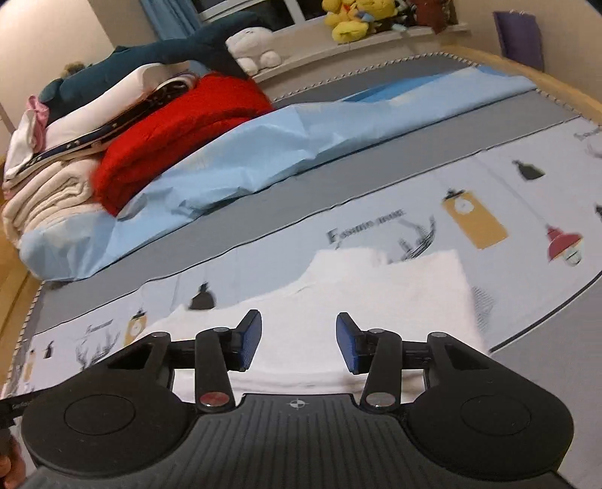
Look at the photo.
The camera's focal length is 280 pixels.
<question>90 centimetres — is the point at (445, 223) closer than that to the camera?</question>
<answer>Yes.</answer>
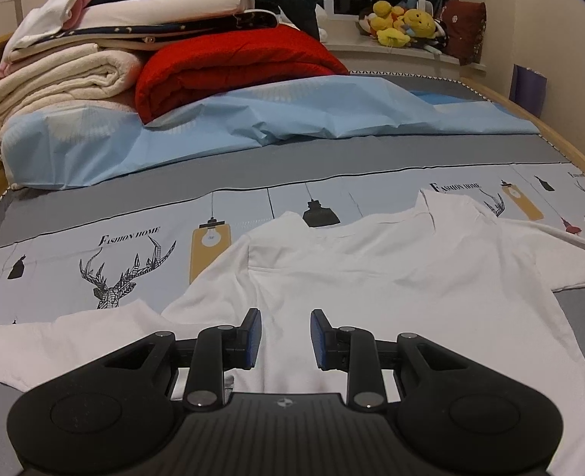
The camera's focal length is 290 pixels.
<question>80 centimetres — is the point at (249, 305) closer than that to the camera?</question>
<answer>Yes.</answer>
